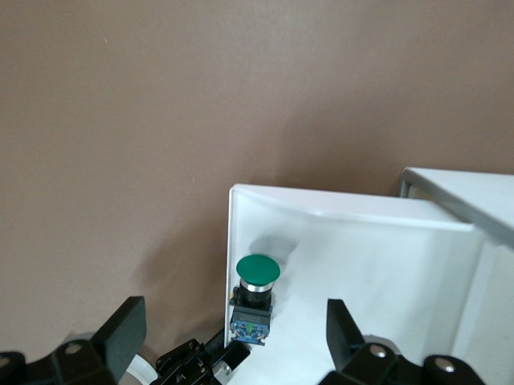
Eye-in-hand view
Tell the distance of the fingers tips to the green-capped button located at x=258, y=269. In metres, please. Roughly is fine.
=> 0.11 meters
